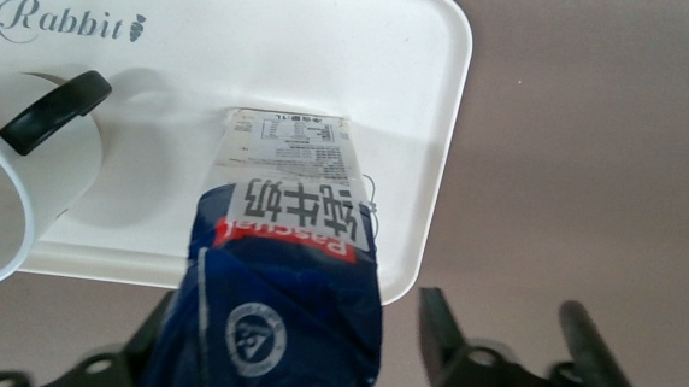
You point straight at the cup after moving 5.3 inches left and 1.7 inches up.
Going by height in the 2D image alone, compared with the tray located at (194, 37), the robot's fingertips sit lower.
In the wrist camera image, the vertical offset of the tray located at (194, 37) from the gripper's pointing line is 4.0 inches up.
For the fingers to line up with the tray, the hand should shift 2.8 inches left.
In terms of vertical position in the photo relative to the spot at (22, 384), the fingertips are further up.
